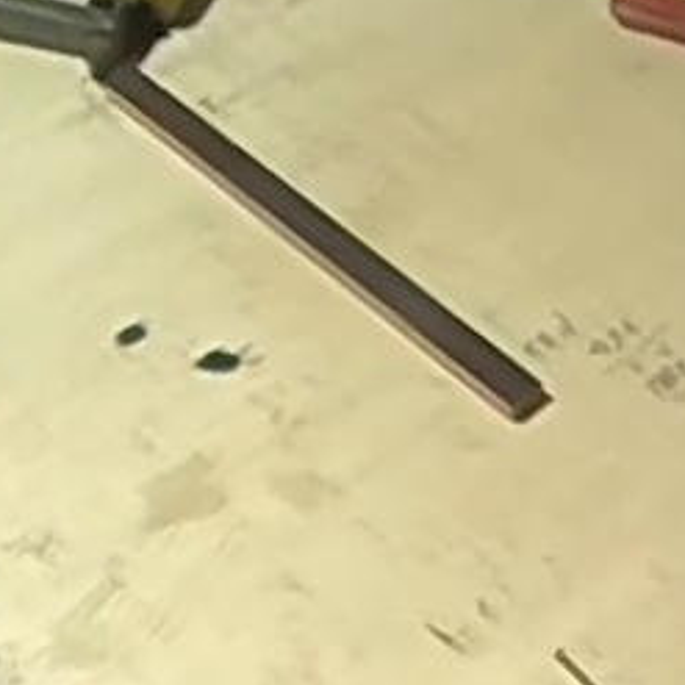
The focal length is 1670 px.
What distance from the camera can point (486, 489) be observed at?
736 millimetres

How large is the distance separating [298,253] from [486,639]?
23.1cm

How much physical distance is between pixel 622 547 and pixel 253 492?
16.7 centimetres

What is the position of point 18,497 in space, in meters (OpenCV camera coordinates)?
(-0.147, 0.071, 0.762)

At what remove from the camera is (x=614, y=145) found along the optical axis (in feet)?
2.836

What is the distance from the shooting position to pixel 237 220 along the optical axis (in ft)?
2.776

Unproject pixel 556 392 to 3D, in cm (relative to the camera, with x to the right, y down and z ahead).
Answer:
(9.8, 2.3, 76.7)

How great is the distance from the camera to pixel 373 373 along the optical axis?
78.4 cm

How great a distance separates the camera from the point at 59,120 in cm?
91.0

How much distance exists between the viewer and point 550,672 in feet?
2.214

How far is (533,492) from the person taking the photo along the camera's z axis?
73.2cm

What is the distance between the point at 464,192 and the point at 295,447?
0.171 meters

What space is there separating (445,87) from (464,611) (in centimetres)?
31.9

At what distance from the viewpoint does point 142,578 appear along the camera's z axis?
28.59 inches

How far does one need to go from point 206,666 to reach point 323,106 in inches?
13.04

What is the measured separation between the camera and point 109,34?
0.918m

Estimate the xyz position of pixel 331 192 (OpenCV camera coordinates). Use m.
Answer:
(-0.005, -0.075, 0.849)

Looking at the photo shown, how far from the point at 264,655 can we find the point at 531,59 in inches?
14.85
